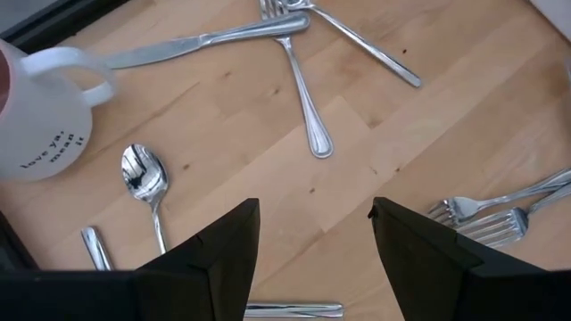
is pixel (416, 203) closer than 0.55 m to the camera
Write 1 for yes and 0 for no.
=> 1
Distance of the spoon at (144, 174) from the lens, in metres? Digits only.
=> 0.250
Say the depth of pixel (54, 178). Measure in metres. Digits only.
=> 0.257
